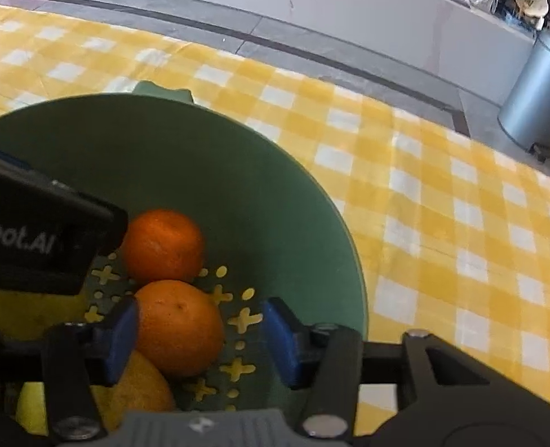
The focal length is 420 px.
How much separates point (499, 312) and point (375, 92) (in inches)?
43.92

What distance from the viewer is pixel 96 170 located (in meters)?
0.207

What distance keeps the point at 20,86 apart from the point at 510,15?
5.578 ft

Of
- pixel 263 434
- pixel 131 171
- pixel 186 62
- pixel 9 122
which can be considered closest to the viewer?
pixel 263 434

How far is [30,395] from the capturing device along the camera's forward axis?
4.47 inches

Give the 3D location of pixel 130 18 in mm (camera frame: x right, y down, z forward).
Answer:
(-477, -709, 1271)

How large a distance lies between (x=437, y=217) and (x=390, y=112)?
13.3cm

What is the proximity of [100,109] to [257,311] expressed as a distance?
131 mm

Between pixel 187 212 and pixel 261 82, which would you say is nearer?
pixel 187 212

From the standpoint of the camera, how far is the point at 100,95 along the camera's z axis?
190 mm

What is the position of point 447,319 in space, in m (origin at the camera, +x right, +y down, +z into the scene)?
(0.114, 0.062, 0.255)

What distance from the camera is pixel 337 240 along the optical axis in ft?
0.563

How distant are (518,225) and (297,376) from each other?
0.328m

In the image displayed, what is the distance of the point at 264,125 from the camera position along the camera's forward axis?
338 mm

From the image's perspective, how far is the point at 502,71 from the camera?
1.367m

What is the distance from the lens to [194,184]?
8.47 inches

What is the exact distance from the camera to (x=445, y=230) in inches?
12.17

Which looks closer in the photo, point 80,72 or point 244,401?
point 244,401

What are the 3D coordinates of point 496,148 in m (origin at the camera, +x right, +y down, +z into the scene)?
(0.747, -0.235, 1.256)

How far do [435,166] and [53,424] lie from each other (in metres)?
0.364

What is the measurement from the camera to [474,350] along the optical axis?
0.245 meters

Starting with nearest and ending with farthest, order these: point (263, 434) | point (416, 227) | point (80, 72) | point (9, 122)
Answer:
point (263, 434) → point (9, 122) → point (416, 227) → point (80, 72)

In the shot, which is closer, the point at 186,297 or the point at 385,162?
the point at 186,297
